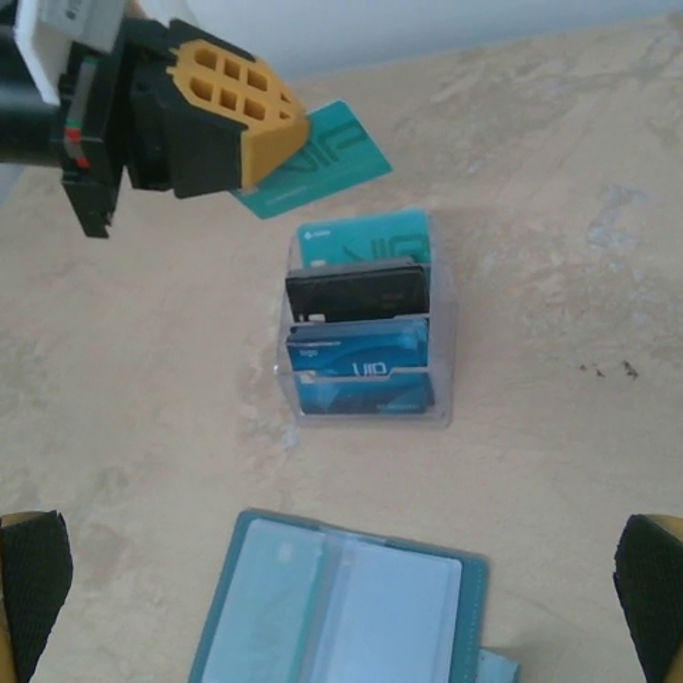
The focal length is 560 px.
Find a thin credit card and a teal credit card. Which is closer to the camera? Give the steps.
Thin credit card: pixel (400, 234), depth ~ 35.5 cm
Teal credit card: pixel (340, 157), depth ~ 27.7 cm
Depths: 27.7 < 35.5
Answer: teal credit card
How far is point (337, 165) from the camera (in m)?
0.281
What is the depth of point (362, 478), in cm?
35.0
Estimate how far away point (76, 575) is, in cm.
39.5
